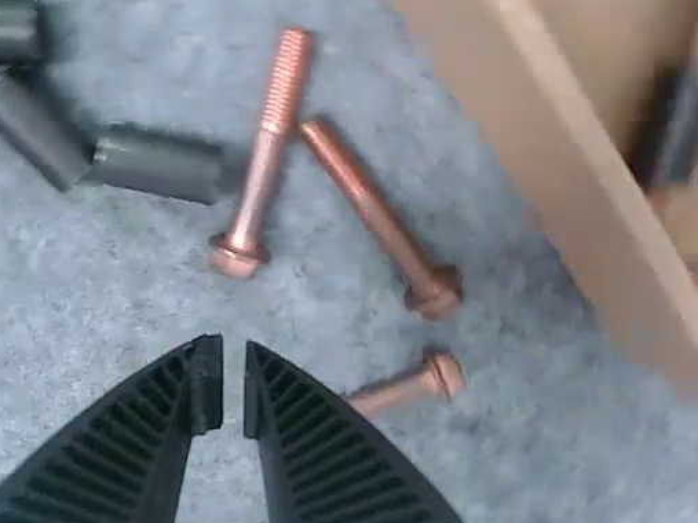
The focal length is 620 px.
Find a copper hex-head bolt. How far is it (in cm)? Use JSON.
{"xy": [439, 377], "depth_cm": 20.9}
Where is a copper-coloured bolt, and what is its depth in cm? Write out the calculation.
Position in the image: (432, 295)
Opposite edges: (328, 122), (448, 315)
Apparent size = sqrt((448 - 328)^2 + (315 - 122)^2) = 227 px
True size ≈ 7.2 cm
Distance = focal length * true size / apparent size = 620 * 7.2 / 227 = 19.7 cm
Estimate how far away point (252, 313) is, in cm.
21.0
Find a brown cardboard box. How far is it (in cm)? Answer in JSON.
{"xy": [519, 39], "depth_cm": 12.1}
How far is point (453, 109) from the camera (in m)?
0.19
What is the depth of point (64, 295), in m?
0.20
